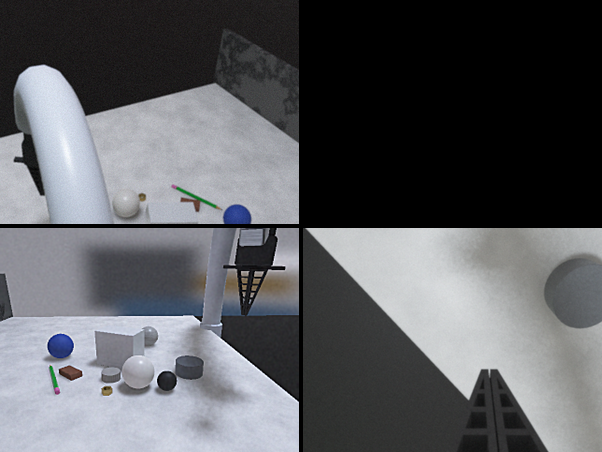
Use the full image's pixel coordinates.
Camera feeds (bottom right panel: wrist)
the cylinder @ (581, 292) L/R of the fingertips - right
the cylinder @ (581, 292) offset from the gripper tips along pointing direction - 12.0 cm
